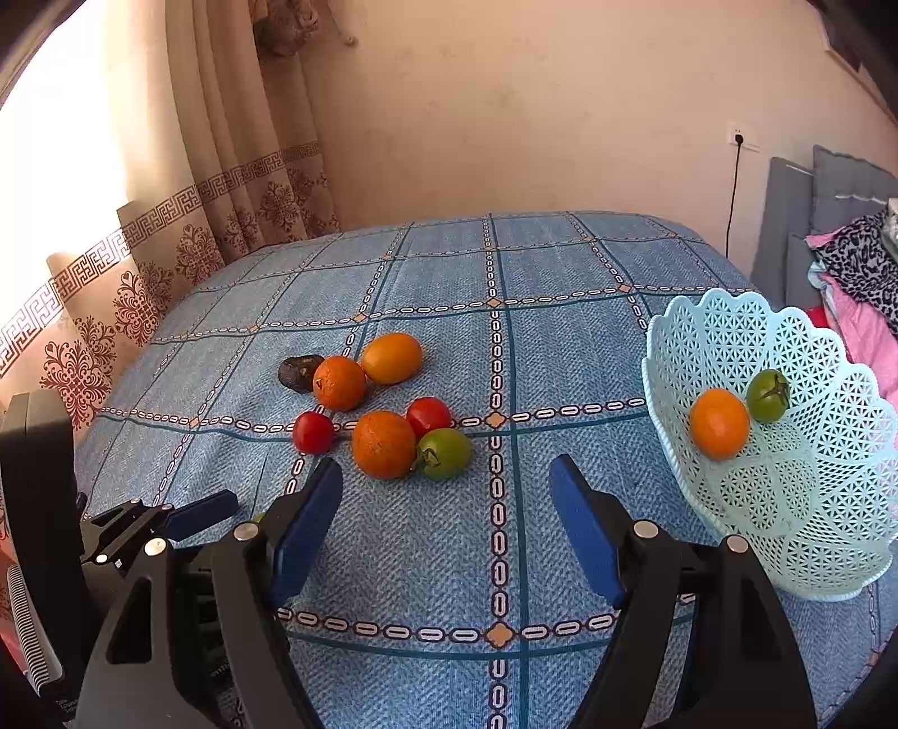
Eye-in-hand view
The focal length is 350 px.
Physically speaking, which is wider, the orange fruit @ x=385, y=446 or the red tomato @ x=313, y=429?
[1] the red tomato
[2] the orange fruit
2
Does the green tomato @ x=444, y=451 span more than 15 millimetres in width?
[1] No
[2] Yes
2
